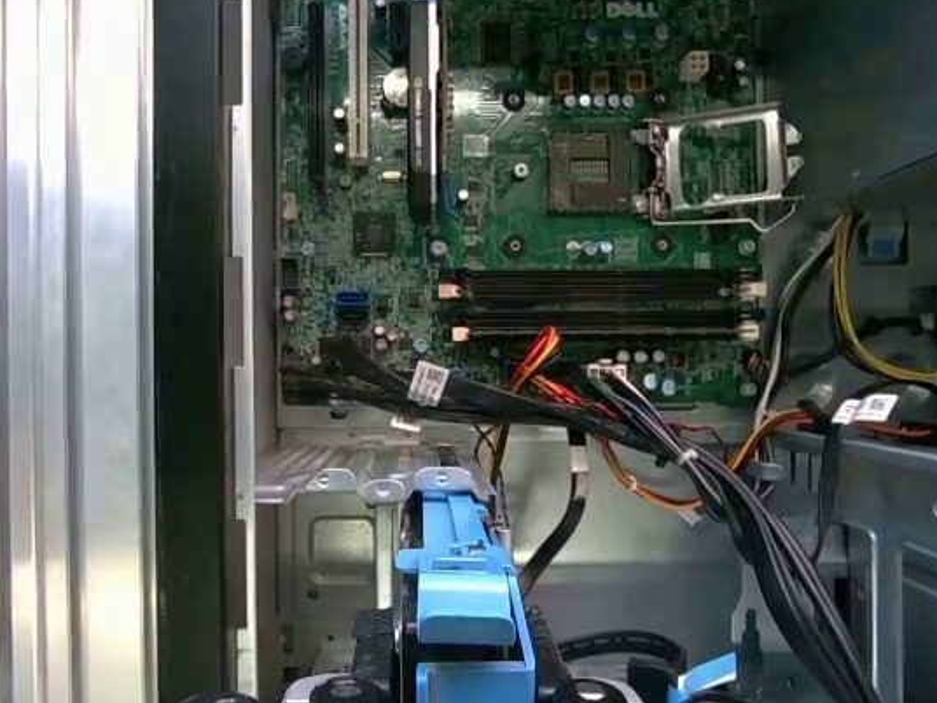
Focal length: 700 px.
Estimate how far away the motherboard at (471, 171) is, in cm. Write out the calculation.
True size ≈ 24.1 cm
Edges: (280, 171), (764, 171)
Apparent size = 764 − 280 = 484 px
Depth = focal length × true size / apparent size = 700 × 24.1 / 484 = 34.9 cm
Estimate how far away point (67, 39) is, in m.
0.37
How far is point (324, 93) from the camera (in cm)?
34.7
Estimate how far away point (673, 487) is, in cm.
36.4
